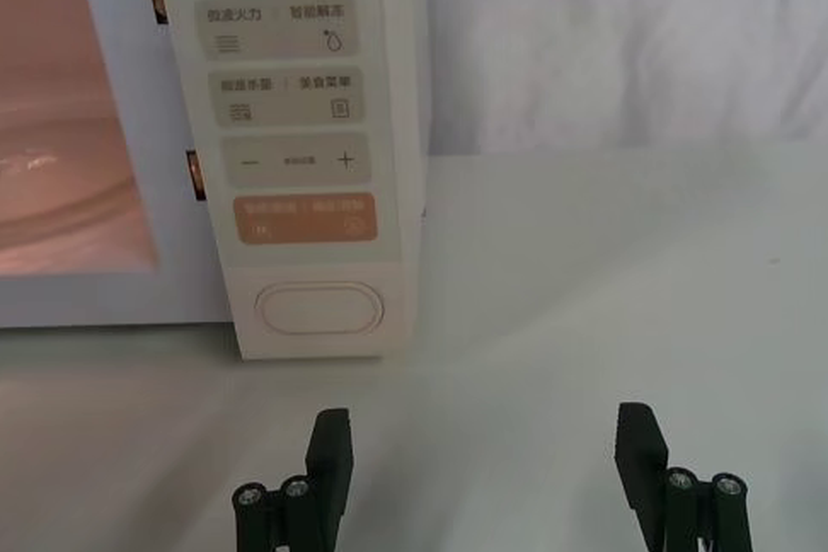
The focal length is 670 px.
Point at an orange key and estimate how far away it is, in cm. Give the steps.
Location: (304, 217)
Edges: (236, 220), (375, 216)
Apparent span = √((375 − 236)² + (220 − 216)²) = 139 px
Physical span ≈ 5.8 cm
Depth = focal length × physical span / apparent span = 670 × 5.8 / 139 = 28.0 cm
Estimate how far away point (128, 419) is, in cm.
29.8
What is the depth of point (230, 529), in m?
0.248
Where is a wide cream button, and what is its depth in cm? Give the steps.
Location: (319, 312)
Edges: (256, 309), (382, 309)
Apparent span = 382 − 256 = 126 px
Physical span ≈ 5.6 cm
Depth = focal length × physical span / apparent span = 670 × 5.6 / 126 = 29.8 cm
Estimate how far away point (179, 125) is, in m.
0.260
